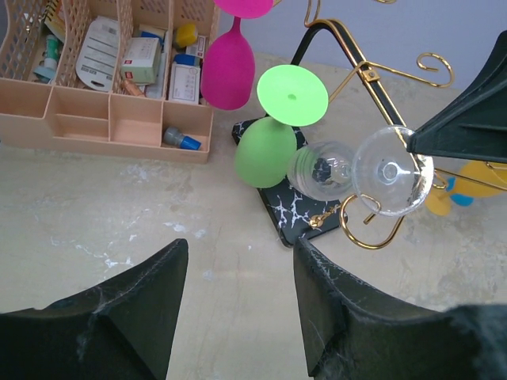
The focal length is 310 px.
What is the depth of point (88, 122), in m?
0.489
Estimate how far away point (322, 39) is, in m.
0.720
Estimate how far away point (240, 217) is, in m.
0.548
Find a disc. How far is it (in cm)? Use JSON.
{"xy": [291, 93], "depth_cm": 31.7}
